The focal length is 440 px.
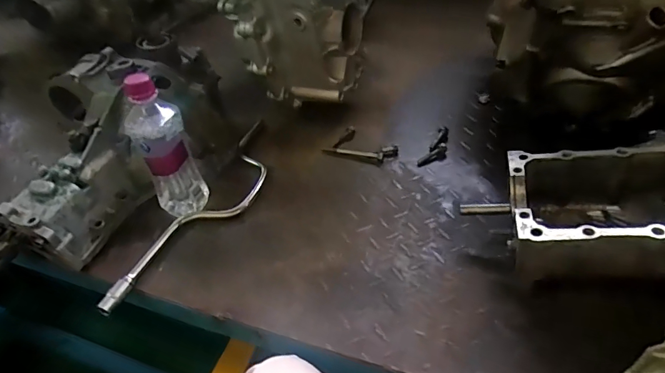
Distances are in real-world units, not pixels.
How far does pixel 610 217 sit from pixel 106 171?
24.36 inches

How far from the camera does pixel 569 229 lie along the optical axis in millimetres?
403

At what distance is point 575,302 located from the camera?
0.458 metres

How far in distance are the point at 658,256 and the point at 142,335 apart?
1.356 metres

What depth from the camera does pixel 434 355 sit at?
43.4 centimetres

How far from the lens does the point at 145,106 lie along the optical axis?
20.38 inches

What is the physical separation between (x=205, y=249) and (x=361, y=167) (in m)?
0.260

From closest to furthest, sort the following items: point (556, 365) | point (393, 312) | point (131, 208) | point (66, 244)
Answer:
point (556, 365), point (393, 312), point (66, 244), point (131, 208)

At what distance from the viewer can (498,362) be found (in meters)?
0.421

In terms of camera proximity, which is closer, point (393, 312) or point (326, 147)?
point (393, 312)

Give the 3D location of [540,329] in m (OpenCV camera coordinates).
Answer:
(0.211, 0.146, 0.444)

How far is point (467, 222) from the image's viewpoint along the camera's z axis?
57.1cm

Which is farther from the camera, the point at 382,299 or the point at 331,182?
the point at 331,182

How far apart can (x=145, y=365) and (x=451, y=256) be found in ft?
4.003

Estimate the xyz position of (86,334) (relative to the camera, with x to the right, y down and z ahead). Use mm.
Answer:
(-703, 422, 1247)

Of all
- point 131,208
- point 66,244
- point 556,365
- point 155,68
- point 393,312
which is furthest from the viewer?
point 155,68

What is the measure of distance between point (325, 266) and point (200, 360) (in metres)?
1.117

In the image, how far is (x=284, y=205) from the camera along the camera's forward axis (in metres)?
0.615

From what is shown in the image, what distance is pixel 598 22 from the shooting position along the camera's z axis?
0.481 m

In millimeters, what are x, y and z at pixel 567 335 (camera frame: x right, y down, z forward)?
(235, 149, 436)

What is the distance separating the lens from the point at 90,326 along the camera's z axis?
1.240 metres

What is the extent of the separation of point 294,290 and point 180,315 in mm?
136

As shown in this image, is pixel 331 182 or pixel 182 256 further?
pixel 331 182
